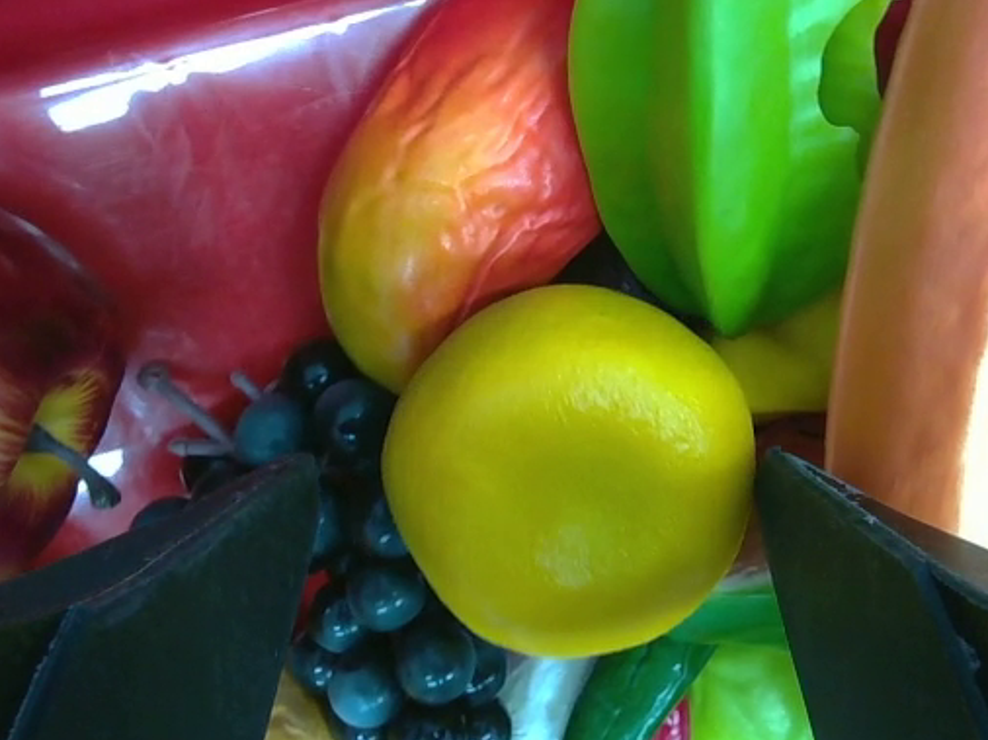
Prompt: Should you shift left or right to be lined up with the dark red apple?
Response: left

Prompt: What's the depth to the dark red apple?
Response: 0.119 m

